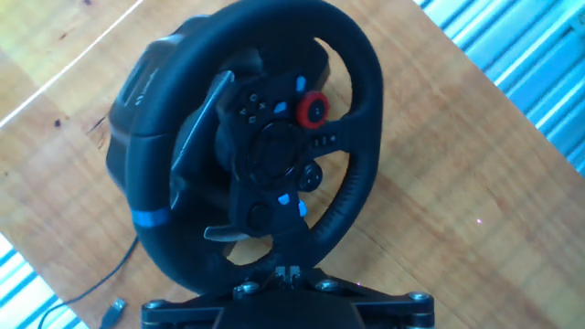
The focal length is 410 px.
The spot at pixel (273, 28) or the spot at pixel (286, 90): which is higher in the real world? It's the spot at pixel (273, 28).
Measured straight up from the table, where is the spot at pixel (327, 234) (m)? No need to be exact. It's 0.10 m up.
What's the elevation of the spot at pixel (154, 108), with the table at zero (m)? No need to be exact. It's 0.27 m up.
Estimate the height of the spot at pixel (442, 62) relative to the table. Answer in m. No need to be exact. It's 0.00 m up.
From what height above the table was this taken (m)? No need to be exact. The camera is at 0.54 m.
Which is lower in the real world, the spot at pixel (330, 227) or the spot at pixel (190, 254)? It's the spot at pixel (330, 227).
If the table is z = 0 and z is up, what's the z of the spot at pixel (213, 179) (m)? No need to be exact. Its height is 0.13 m.
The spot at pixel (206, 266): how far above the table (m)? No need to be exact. It's 0.20 m up.
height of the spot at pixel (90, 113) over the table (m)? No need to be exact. Its height is 0.00 m.
